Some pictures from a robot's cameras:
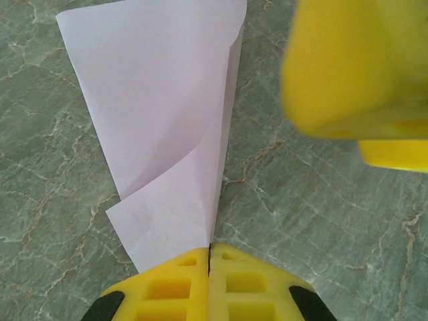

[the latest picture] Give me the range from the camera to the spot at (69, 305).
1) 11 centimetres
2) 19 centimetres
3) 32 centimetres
1
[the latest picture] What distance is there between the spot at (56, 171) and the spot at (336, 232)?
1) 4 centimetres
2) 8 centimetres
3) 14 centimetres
3
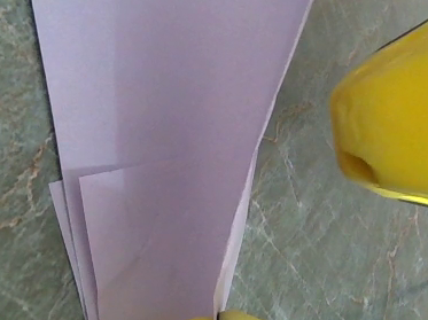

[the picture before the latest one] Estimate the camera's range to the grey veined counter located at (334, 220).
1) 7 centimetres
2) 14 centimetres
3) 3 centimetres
2
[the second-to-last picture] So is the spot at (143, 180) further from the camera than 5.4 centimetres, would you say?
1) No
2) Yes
2
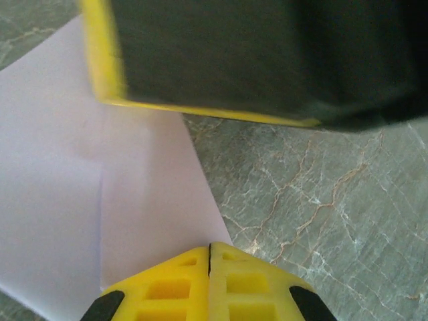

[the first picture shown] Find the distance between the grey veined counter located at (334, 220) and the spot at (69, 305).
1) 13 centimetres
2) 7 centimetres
1
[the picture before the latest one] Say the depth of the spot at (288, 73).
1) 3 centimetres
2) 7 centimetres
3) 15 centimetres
3
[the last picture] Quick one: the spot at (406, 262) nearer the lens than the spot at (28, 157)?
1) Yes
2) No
2
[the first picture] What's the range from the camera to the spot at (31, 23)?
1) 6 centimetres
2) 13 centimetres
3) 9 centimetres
2
